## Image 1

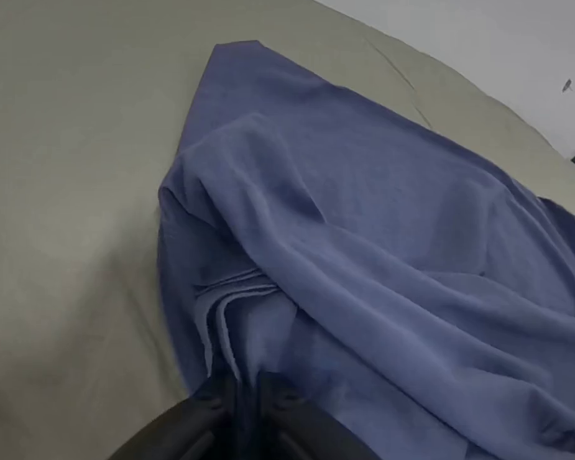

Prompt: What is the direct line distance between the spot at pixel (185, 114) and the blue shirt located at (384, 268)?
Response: Roughly 6.0 inches in a straight line.

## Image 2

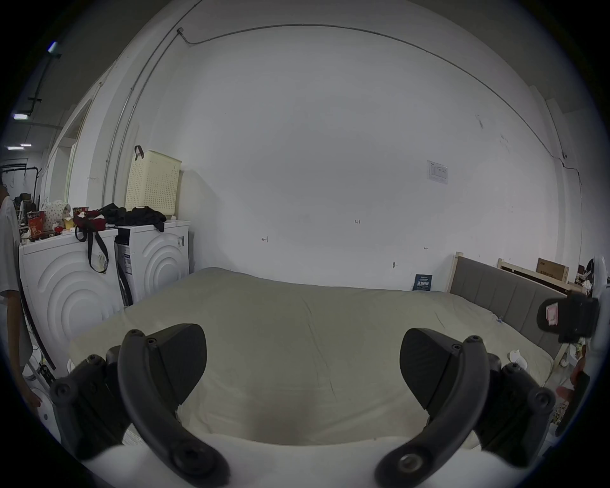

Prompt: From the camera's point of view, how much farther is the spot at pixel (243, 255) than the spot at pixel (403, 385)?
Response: Something like 36.1 inches.

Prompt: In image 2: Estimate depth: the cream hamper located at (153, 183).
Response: Its depth is about 36.0 inches.

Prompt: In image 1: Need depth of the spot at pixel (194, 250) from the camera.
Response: Maybe 5.5 inches.

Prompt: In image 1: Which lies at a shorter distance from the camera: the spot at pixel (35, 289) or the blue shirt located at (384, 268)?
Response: The spot at pixel (35, 289) is closer.

